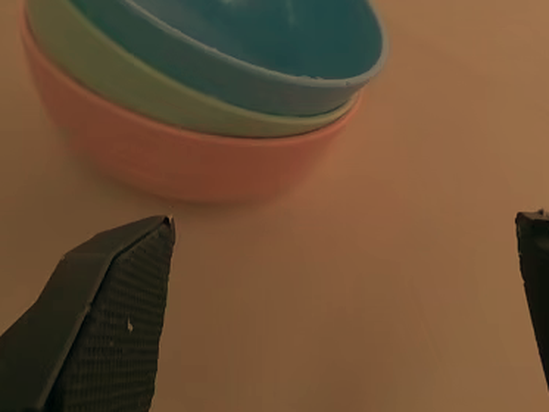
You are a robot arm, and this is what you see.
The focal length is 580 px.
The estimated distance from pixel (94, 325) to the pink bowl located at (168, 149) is five inches.
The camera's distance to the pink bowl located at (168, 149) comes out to eight inches.
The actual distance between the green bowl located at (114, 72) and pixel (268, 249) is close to four inches.
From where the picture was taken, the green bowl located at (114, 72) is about seven inches away.
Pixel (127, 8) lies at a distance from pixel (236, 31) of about four inches.
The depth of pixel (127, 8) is seven inches.
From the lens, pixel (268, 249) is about ten inches away.
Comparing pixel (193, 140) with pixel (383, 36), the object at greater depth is pixel (383, 36).
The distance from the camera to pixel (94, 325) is three inches.
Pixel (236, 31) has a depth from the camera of eleven inches.
